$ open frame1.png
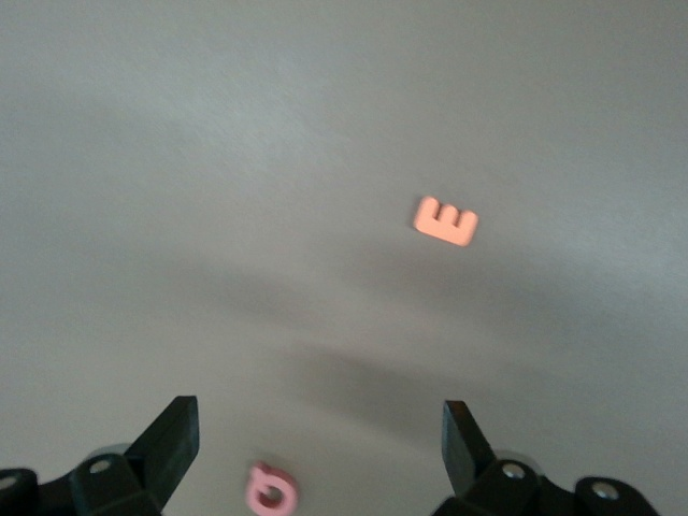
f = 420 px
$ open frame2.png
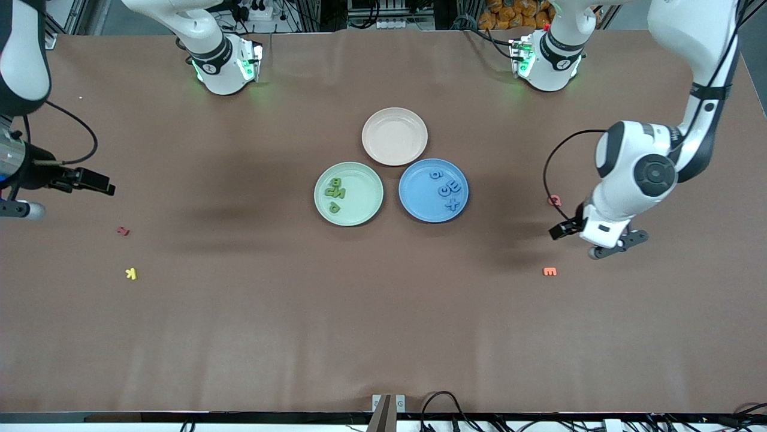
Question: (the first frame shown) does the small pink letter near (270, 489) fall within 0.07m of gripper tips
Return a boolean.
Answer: False

